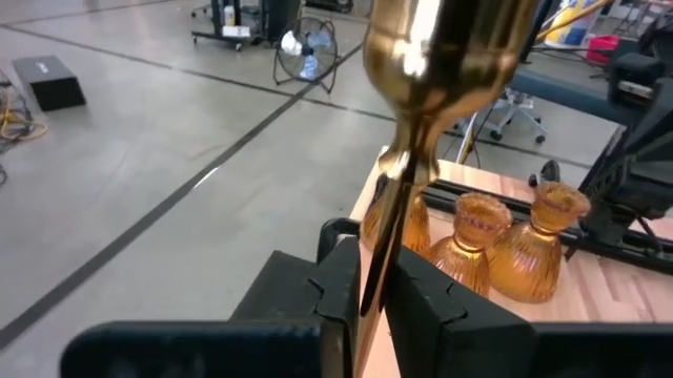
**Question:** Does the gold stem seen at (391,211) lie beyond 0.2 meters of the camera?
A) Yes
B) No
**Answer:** B) No

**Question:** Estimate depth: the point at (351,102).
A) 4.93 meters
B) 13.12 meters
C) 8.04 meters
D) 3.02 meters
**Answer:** D) 3.02 meters

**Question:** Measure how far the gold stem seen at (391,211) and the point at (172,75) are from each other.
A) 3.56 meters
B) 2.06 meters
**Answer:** A) 3.56 meters

